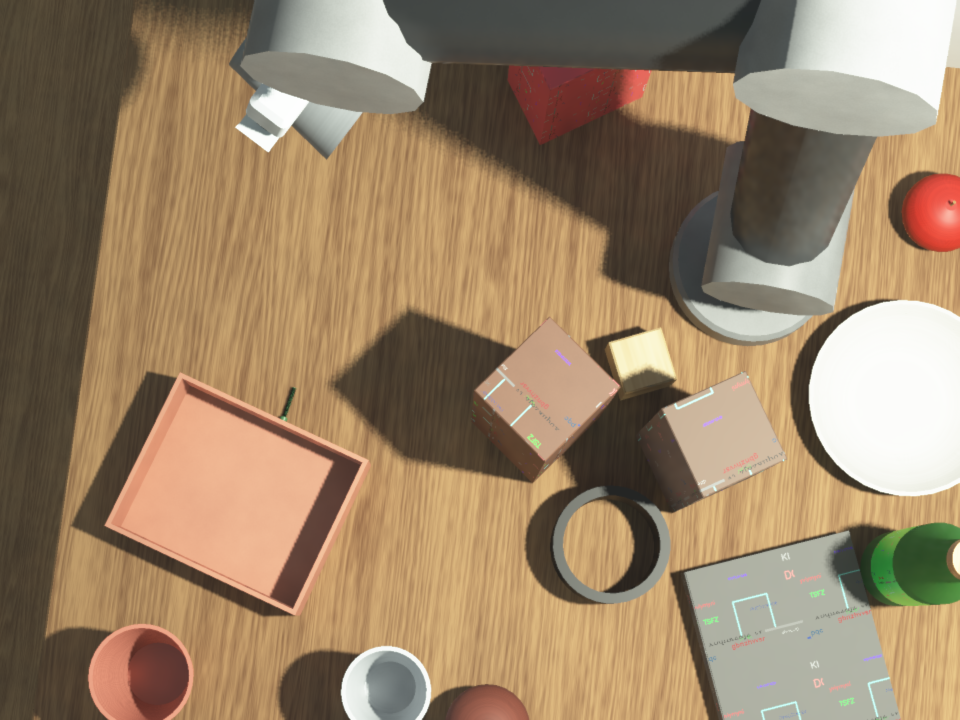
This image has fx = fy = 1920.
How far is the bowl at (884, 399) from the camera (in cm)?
153.4
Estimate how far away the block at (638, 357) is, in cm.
151.6
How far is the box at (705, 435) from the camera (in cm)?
135.2
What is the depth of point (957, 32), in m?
1.514
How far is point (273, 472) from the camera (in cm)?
154.5
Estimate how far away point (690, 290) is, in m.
1.537
